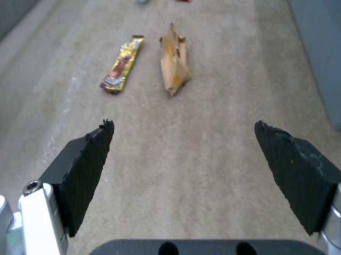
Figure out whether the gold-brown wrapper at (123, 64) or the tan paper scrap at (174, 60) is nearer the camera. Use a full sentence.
For the tan paper scrap at (174, 60) versus the gold-brown wrapper at (123, 64), closer to the camera is the tan paper scrap.
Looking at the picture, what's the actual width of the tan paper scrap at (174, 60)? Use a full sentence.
In reality, the tan paper scrap at (174, 60) is 0.091 meters wide.
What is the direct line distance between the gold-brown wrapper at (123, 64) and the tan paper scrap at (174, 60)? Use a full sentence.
The distance of the gold-brown wrapper at (123, 64) from the tan paper scrap at (174, 60) is about 0.206 meters.
